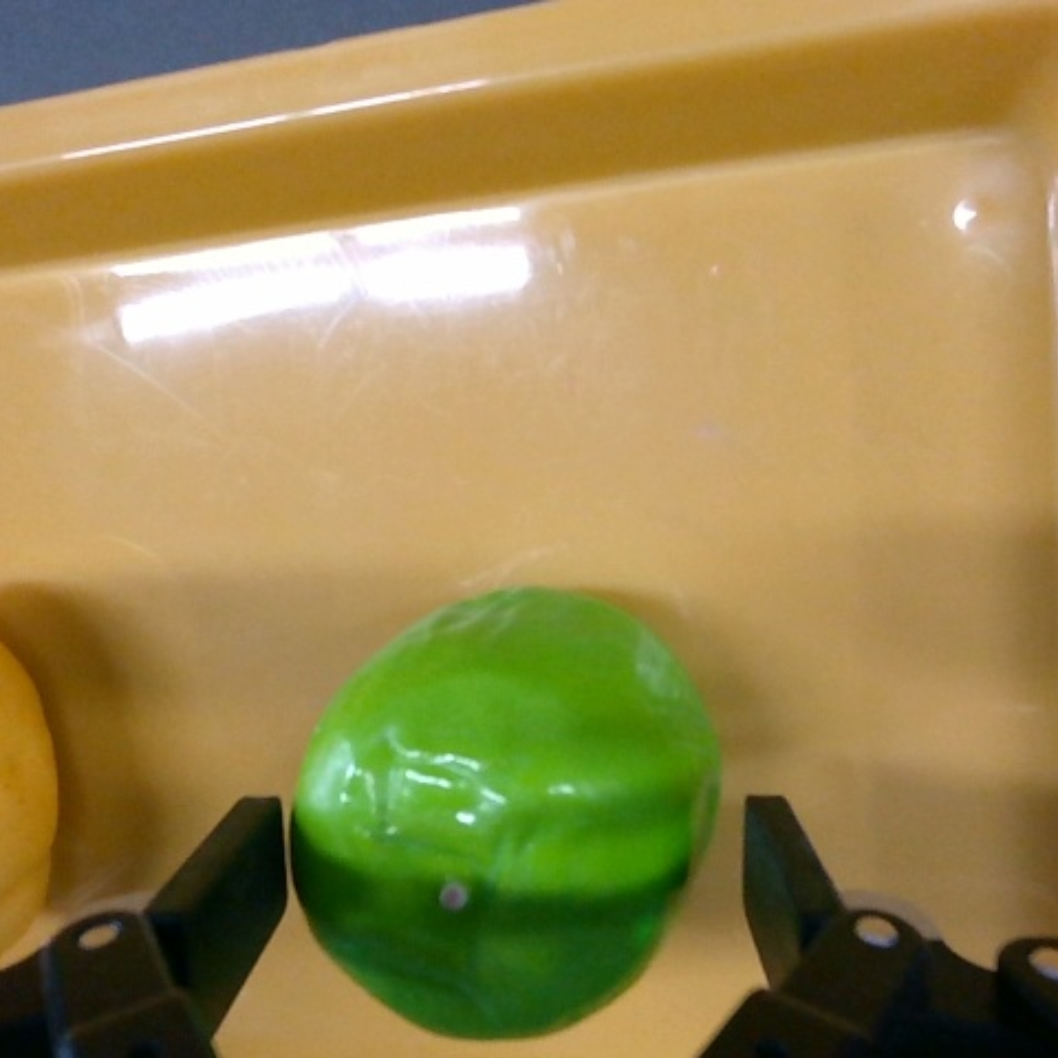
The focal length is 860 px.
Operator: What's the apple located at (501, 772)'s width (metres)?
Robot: 0.063 metres
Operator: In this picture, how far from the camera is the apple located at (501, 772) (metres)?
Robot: 0.126 metres
